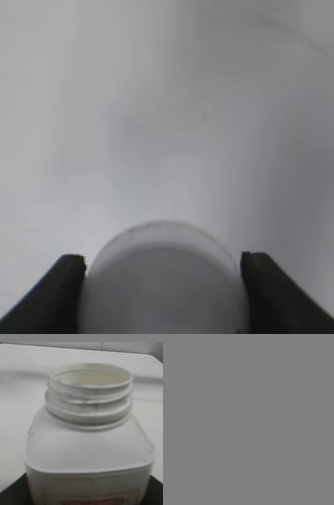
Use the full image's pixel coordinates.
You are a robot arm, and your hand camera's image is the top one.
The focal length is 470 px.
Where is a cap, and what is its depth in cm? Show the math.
Pixel: (163, 312)
Endpoints: (79, 312), (247, 312)
Apparent size = 247 - 79 = 168 px
Actual size ~ 3.8 cm
Distance from the camera = focal length * actual size / apparent size = 470 * 3.8 / 168 = 10.6 cm
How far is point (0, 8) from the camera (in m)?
0.211
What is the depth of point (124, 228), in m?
0.223
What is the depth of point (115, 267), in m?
0.101
